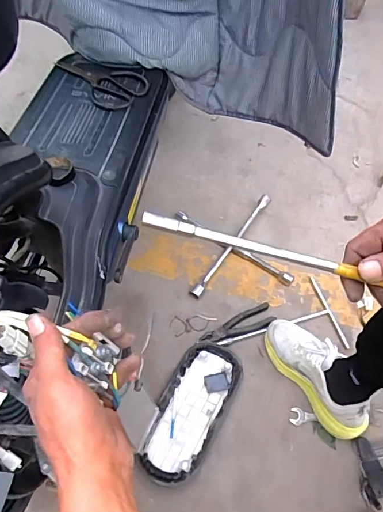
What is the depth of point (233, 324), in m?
0.910
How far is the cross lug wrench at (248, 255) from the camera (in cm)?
101.9
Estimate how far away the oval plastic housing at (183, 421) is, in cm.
82.7
